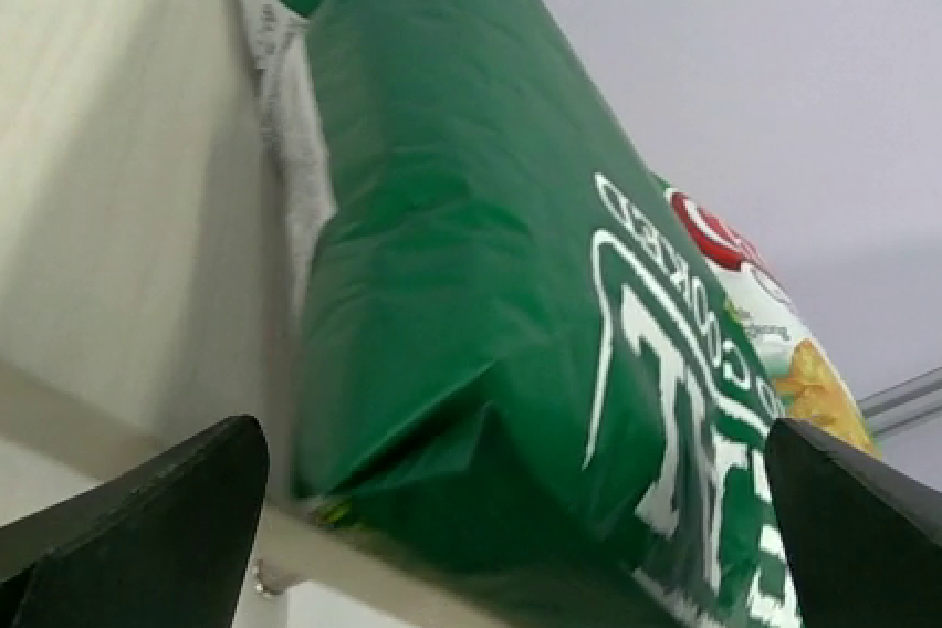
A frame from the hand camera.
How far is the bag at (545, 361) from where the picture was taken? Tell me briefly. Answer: The bag at (545, 361) sits about 10.9 centimetres away.
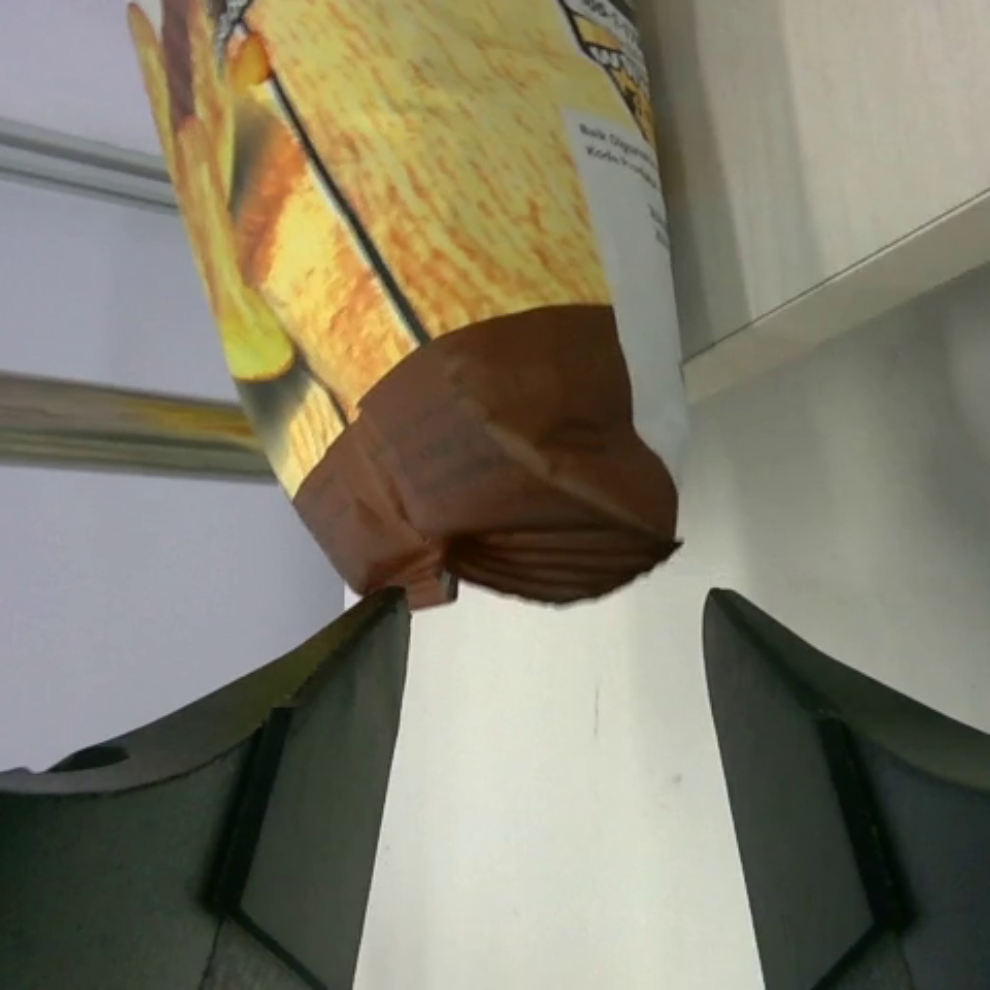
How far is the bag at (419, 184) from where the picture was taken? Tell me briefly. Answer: The bag at (419, 184) sits about 10.8 centimetres away.
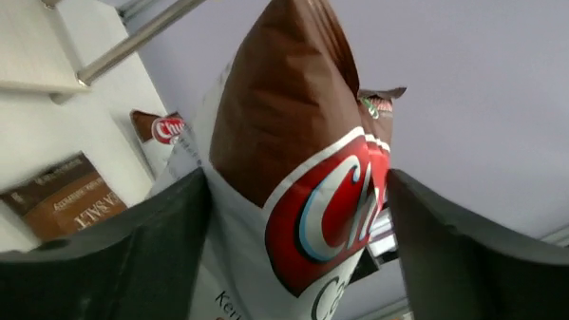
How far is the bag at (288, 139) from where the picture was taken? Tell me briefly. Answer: The bag at (288, 139) sits about 11.4 centimetres away.
